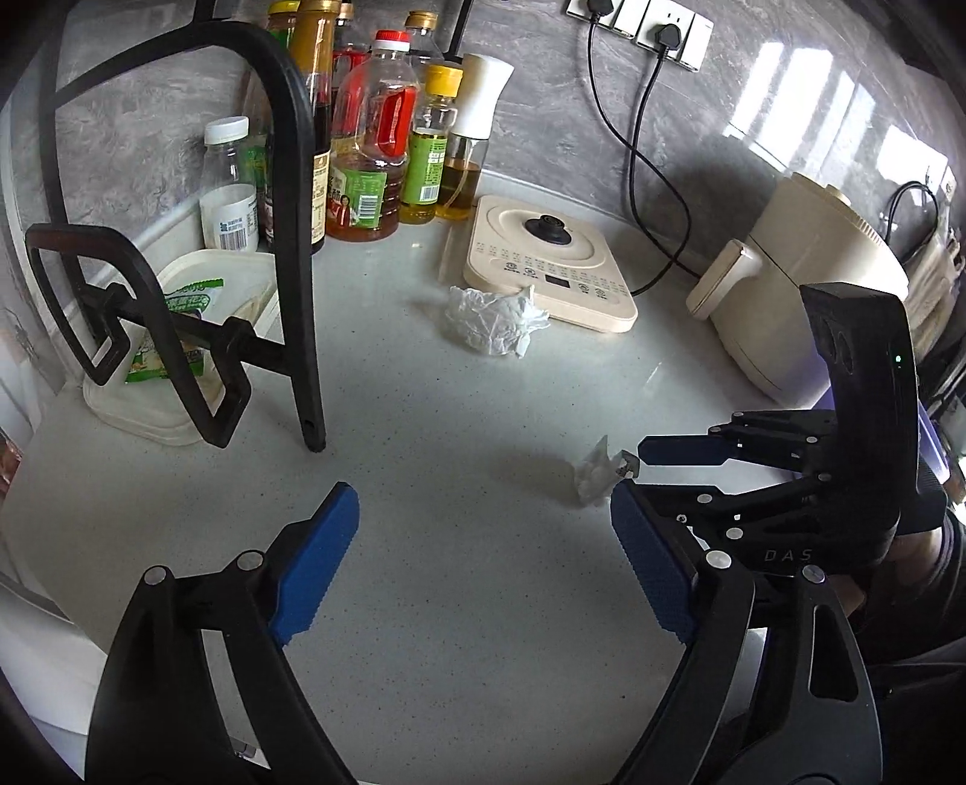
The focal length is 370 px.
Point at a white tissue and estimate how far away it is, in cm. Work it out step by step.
Pixel: (491, 322)
Endpoints: (449, 322), (549, 322)
Apparent size = 549 - 449 = 100 px
True size ≈ 7.8 cm
Depth = focal length × true size / apparent size = 370 × 7.8 / 100 = 28.9 cm
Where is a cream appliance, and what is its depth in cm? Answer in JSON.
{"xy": [521, 246], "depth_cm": 35.6}
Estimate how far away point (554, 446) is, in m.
0.24
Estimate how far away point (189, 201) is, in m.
0.22
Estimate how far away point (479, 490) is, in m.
0.21
